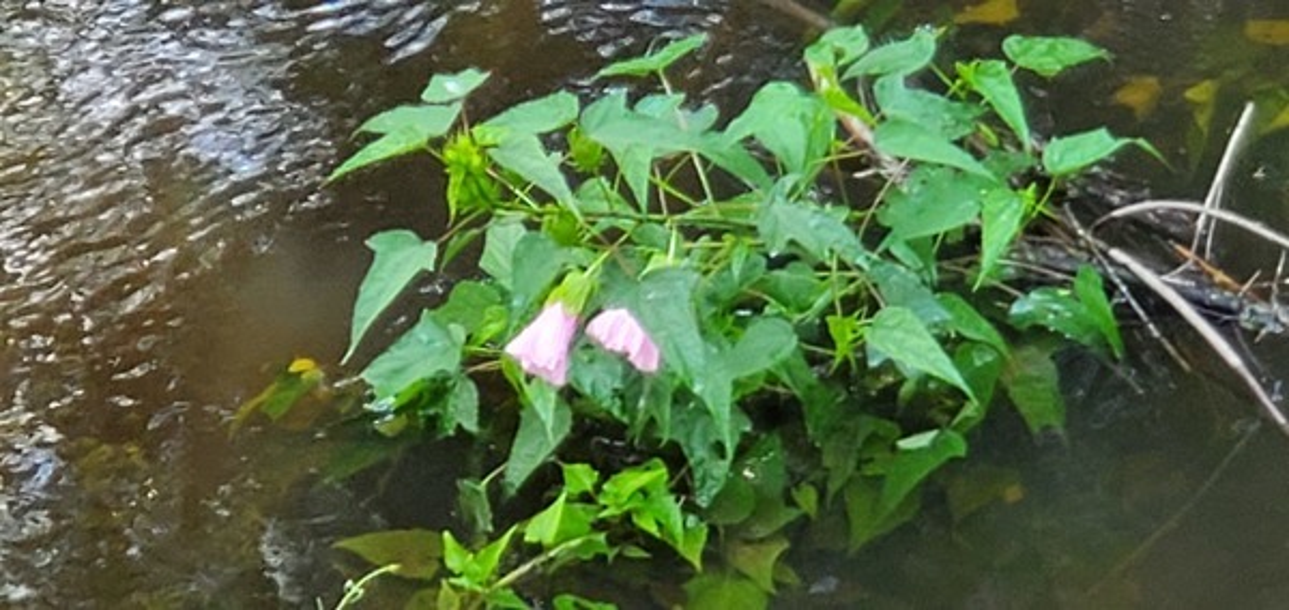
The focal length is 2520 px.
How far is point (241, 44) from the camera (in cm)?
297.9
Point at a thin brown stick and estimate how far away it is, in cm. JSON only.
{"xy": [1221, 181], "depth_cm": 243.0}
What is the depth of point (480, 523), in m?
2.28
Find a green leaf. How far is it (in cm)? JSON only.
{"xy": [387, 278], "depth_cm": 215.6}
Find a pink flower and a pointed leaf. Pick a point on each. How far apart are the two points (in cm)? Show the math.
Pink flower: at (546, 344), depth ≈ 208.0 cm
Pointed leaf: at (400, 134), depth ≈ 219.2 cm
Offset across the image ≈ 22.4 cm
Depth offset = 219.2 - 208.0 = 11.2 cm
Total distance = √(offset across the image² + depth offset²) = √(22.4² + 11.2²) = 25.0 cm
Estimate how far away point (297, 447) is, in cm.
238.0
